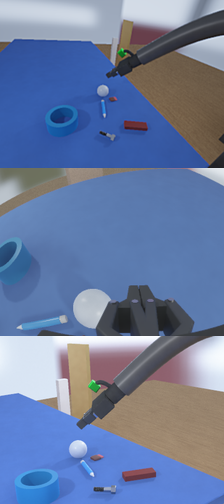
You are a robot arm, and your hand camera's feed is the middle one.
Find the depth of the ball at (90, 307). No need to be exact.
approximately 15 centimetres
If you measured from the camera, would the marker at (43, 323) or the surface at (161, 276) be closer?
the marker at (43, 323)
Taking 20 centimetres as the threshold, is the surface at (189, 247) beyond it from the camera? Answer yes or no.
yes
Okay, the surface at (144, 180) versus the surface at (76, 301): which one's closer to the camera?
the surface at (76, 301)
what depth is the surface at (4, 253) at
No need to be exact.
approximately 26 centimetres
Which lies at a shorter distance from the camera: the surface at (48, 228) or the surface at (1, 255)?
the surface at (1, 255)
